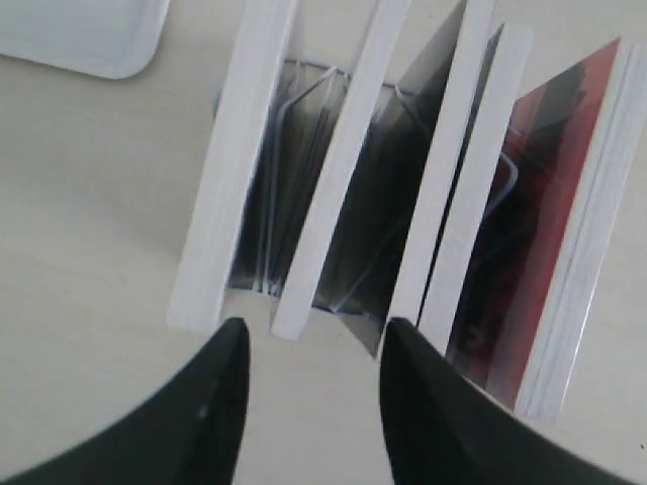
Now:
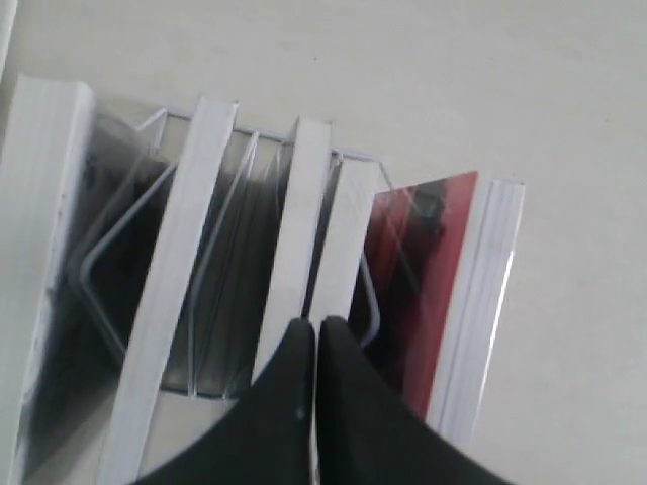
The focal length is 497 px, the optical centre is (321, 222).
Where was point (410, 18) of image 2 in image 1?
out of view
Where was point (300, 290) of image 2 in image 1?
[463, 120]
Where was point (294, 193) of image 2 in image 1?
[463, 42]
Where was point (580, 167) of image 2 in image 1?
out of view
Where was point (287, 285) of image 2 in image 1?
[453, 115]
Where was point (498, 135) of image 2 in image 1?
hidden
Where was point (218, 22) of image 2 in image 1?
out of view
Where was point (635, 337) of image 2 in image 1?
out of view
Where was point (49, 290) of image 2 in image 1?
[268, 108]
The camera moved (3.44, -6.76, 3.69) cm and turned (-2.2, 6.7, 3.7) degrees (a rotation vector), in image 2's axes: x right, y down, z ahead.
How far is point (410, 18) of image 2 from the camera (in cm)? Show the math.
Same point in image 1: out of view, so can't triangulate
Estimated depth ≈ 38.3 cm
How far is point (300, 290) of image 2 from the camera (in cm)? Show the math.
Same point in image 1: (463, 120)
Lens distortion: small
With the camera's turn undone = (463, 120) rotated by (2.2, -6.7, -3.7) degrees = (396, 96)
Disparity in y = 96 − 290 = -194 px
Pixels from centre = 96 − 222 = -126 px
Depth = (focal length × move down − pixels from centre × move ahead) ÷ disparity = (497 × (-6.76) − (-126) × 3.69) ÷ (-194) = (-3359.72 − (-464.94)) ÷ (-194) = -2894.78 ÷ (-194) = 14.9 cm
